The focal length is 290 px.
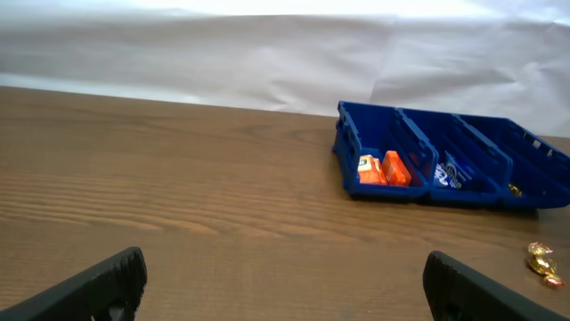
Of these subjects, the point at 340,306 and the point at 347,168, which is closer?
the point at 340,306

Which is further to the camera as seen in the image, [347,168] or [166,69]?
[166,69]

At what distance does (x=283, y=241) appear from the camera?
32.2 cm

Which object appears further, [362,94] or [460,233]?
[362,94]

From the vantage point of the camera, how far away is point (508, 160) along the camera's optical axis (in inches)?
14.40

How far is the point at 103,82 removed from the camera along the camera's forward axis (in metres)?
0.591

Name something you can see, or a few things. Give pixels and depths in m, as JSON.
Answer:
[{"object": "white backdrop", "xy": [178, 53], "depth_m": 0.559}]

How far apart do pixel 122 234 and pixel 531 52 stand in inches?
29.56

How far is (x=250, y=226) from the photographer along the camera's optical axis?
33.7 centimetres

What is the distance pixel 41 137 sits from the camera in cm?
44.7

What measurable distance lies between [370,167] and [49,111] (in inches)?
22.28

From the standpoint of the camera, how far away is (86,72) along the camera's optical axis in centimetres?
58.0

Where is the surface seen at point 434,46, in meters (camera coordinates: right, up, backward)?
(0.291, 0.214, -0.537)

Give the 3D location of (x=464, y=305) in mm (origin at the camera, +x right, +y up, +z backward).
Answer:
(47, -36, -72)

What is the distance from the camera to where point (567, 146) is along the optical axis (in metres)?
0.621

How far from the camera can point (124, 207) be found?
0.341m

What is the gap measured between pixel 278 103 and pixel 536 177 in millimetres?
448

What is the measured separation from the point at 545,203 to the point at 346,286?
1.042 feet
